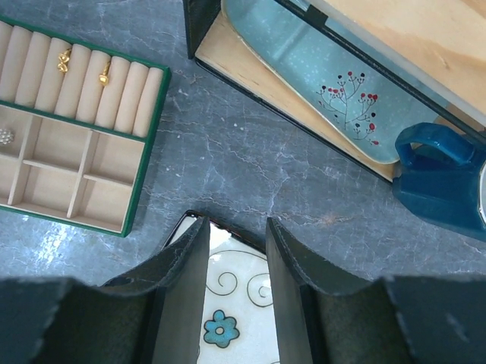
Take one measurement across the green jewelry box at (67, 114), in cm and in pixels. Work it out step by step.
Actual span ≈ 15.5 cm
Edges: (41, 217), (86, 42)
Span in the image = √((86 − 41)² + (217 − 42)²) = 181 px
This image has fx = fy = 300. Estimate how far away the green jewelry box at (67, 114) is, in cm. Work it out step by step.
Distance from the camera = focal length × actual span ÷ span in the image = 300 × 15.5 ÷ 181 = 25.7 cm
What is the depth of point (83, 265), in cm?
28.1
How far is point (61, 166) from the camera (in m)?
0.268
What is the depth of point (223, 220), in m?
0.294
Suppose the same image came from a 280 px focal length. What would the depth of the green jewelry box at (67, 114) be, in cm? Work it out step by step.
Distance from the camera = focal length × actual span ÷ span in the image = 280 × 15.5 ÷ 181 = 24.0 cm
